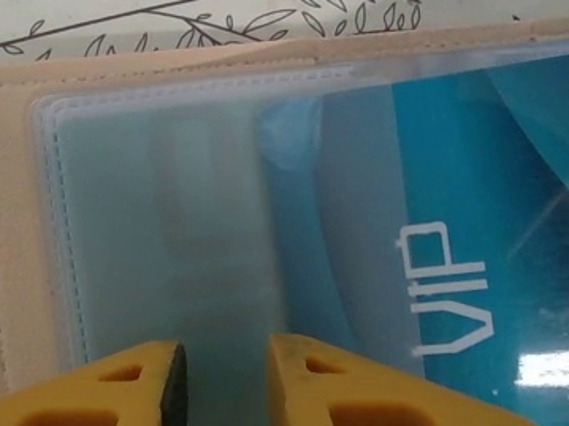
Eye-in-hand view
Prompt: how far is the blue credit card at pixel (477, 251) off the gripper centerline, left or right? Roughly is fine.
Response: right by 4 cm

